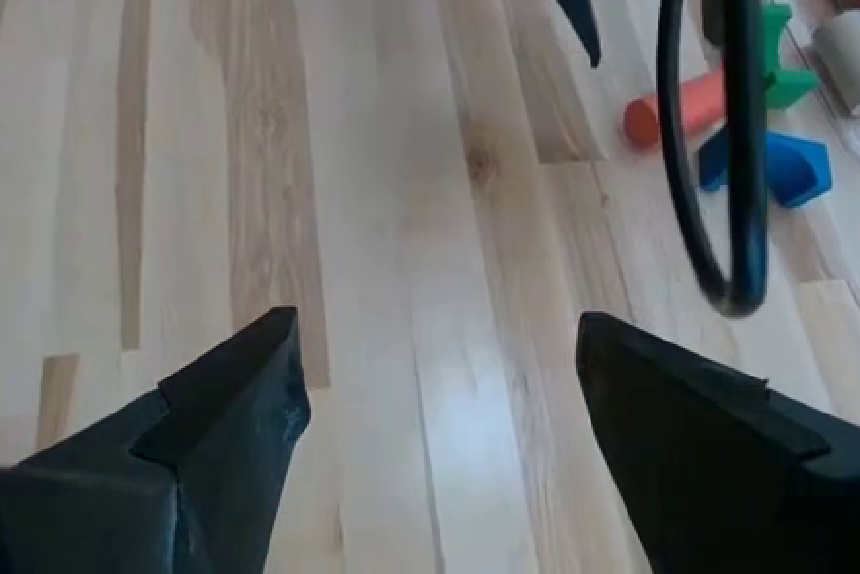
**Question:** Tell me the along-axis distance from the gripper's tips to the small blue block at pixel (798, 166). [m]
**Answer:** 0.254 m

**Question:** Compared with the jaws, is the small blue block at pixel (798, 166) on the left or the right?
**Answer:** Right

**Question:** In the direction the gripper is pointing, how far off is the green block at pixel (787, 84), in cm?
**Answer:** 29.3 cm

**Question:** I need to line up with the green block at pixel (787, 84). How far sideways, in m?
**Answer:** Right: 0.231 m

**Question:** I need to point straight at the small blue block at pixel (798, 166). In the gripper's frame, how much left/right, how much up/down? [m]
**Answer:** Right: 0.224 m; down: 0.038 m

